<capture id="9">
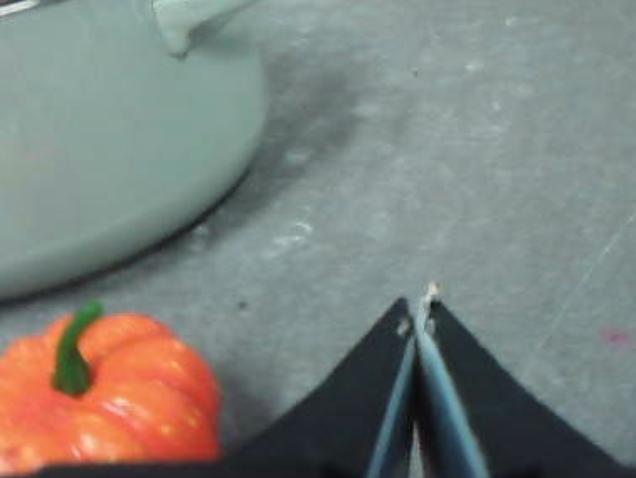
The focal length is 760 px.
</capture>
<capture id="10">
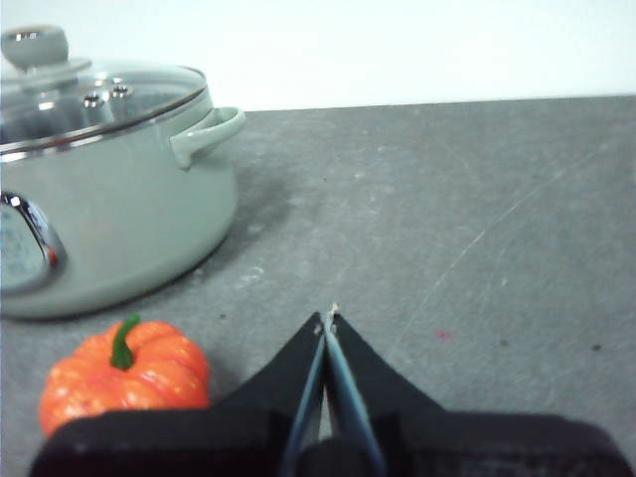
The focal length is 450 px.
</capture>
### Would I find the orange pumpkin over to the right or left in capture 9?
left

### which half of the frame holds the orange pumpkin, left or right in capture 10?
left

